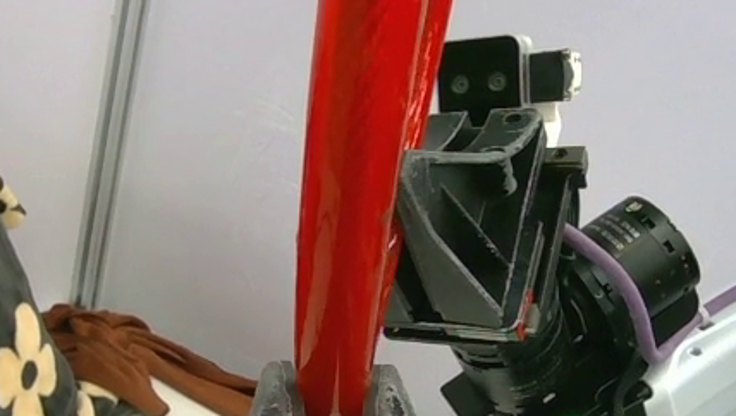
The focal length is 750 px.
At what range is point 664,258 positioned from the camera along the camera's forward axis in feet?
1.176

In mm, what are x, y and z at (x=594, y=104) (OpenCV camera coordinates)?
(229, -104, 774)

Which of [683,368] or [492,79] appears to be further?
[683,368]

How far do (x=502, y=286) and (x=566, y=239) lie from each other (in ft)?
0.302

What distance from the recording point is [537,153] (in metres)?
0.309

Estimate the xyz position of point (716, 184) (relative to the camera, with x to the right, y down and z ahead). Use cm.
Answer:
(34.3, -2.2, 74.3)

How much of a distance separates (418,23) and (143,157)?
3.026 ft

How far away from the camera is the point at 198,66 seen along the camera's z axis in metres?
0.924

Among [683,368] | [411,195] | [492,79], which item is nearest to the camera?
[411,195]

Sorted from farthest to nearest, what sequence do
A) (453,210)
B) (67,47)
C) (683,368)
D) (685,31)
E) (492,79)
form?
(67,47)
(685,31)
(683,368)
(492,79)
(453,210)

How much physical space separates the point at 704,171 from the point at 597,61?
152 mm

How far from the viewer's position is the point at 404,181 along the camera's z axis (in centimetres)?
23.4

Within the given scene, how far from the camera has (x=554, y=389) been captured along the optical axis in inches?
14.40

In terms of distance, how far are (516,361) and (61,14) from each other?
0.716 meters

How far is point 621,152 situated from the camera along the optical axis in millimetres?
769

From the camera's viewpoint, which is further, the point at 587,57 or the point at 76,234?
the point at 76,234

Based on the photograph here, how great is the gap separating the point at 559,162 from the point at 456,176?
0.068m

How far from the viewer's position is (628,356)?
14.32 inches

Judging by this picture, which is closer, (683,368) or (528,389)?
(528,389)

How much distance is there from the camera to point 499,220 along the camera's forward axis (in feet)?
0.947

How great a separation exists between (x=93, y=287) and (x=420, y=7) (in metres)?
1.008

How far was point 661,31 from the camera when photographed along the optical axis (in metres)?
0.746

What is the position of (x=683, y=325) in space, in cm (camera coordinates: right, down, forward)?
(16.2, 6.1, 38.0)
